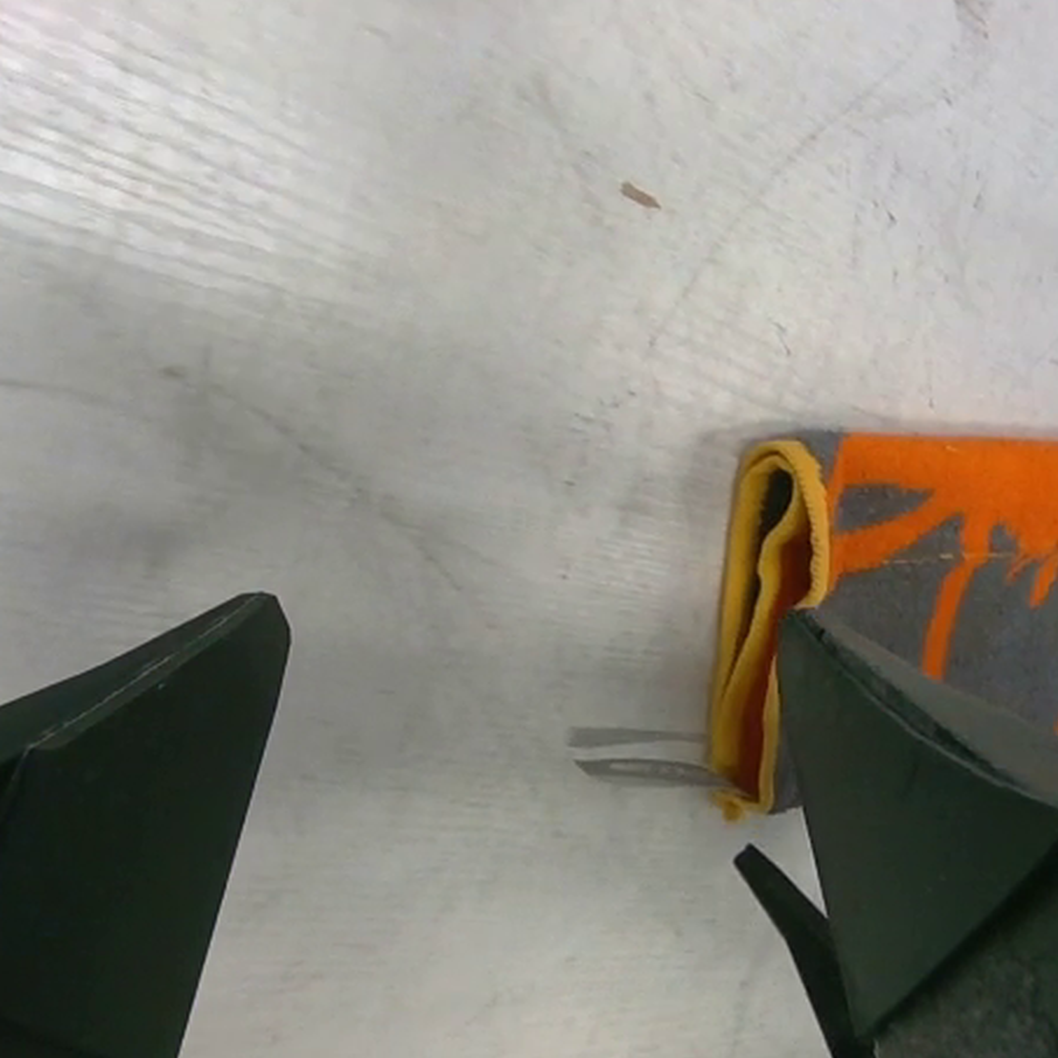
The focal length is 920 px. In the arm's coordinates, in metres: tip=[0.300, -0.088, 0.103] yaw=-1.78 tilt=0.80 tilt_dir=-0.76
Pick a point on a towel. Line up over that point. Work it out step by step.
Towel: at (1047, 575)
Going straight down, the gripper lands at: (370, 514)
Gap right in the image ≈ 0.246 m
Gap up in the image ≈ -0.045 m
Image right, in the arm's axes = (cos(yaw), sin(yaw)) = (cos(-1.78), sin(-1.78)) = (-0.208, -0.978)
Image up, in the arm's axes = (-sin(yaw), cos(yaw)) = (0.978, -0.208)
Move = gap right · image right + gap up · image up = 0.246 · (-0.208, -0.978) + (-0.045) · (0.978, -0.208) = (-0.095, -0.231) m
New position = tip + move = (0.300, -0.088) + (-0.095, -0.231) = (0.205, -0.319) m
Distance to move = √((-0.095)² + (-0.231)²) = 0.250 m
Lined up before moving (within 0.02 m)? 0.250 ≥ 0.02, so no
